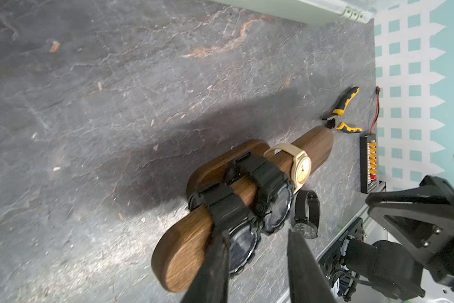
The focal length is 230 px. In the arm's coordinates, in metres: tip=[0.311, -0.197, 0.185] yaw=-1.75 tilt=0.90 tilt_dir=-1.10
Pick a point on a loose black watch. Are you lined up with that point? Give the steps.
Loose black watch: at (307, 214)
Spot straight below the gripper: (132, 180)
Gap right in the picture ≈ 0.272 m
Gap up in the picture ≈ -0.096 m
Picture right, in the arm's axes = (cos(yaw), sin(yaw)) = (cos(-1.75), sin(-1.75)) = (-0.178, -0.984)
Picture up, in the arm's axes = (-sin(yaw), cos(yaw)) = (0.984, -0.178)
Move = gap right × picture right + gap up × picture up = 0.272 × (-0.178, -0.984) + (-0.096) × (0.984, -0.178) = (-0.143, -0.251) m
Target = tip + move = (0.311, -0.197) + (-0.143, -0.251) = (0.168, -0.448) m
Distance to move = √((-0.143)² + (-0.251)²) = 0.289 m
Lined up (within 0.02 m)? 0.289 ≥ 0.02, so no
